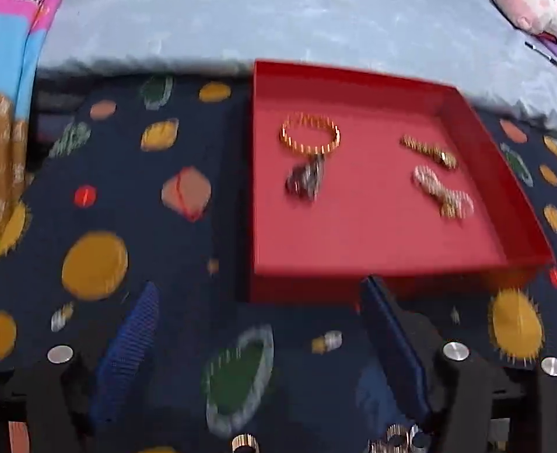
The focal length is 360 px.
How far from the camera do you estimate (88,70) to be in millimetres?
342

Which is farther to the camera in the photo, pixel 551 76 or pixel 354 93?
pixel 551 76

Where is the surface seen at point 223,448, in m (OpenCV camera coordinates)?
(-0.030, 0.132, 0.181)

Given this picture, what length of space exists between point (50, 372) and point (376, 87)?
1.281 ft

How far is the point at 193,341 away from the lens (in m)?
0.218

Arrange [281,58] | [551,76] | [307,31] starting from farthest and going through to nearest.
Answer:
[551,76] → [307,31] → [281,58]

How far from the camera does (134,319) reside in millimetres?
96

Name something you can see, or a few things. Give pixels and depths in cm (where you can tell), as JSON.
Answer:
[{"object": "red tray", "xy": [379, 238], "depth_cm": 28.5}, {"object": "planet-print cloth", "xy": [116, 262], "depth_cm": 24.1}, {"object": "gold ring", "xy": [245, 450]}, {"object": "pink plush", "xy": [542, 1]}, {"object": "gold bracelet", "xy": [311, 133]}]

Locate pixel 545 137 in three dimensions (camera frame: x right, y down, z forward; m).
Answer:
(0.431, -0.126, 0.444)

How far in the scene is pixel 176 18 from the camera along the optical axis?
15.62 inches

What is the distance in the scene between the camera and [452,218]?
307mm

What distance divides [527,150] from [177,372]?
48.9 cm

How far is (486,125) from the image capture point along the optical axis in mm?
413

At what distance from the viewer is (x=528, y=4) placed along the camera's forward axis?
2.209ft

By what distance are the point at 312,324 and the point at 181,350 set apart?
8.7cm

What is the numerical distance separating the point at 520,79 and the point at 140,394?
67.6 cm

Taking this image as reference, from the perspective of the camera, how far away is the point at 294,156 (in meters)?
0.326

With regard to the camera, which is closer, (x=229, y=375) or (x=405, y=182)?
(x=229, y=375)
